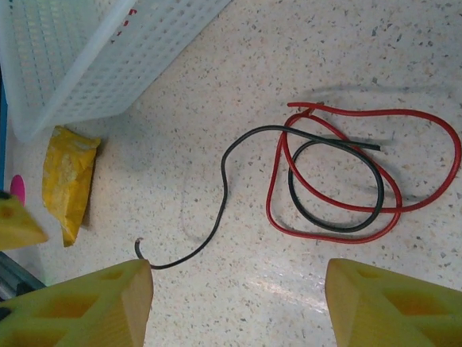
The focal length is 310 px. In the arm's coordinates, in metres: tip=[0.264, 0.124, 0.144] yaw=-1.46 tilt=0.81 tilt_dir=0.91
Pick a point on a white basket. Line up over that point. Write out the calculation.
White basket: at (108, 44)
Where the gripper would land: (360, 225)
Gap right in the picture ≈ -0.148 m
Gap up in the picture ≈ 0.129 m
Picture right, in the arm's axes = (cos(yaw), sin(yaw)) = (cos(-1.46), sin(-1.46)) = (0.111, -0.994)
Picture up, in the arm's axes = (-sin(yaw), cos(yaw)) = (0.994, 0.111)
Move = gap right × picture right + gap up × picture up = -0.148 × (0.111, -0.994) + 0.129 × (0.994, 0.111) = (0.112, 0.161) m
Goal = tip + move = (0.264, 0.124) + (0.112, 0.161) = (0.376, 0.285) m
Length of the move = √(0.112² + 0.161²) = 0.196 m
Lined up before moving (within 0.02 m)? 0.196 ≥ 0.02, so no
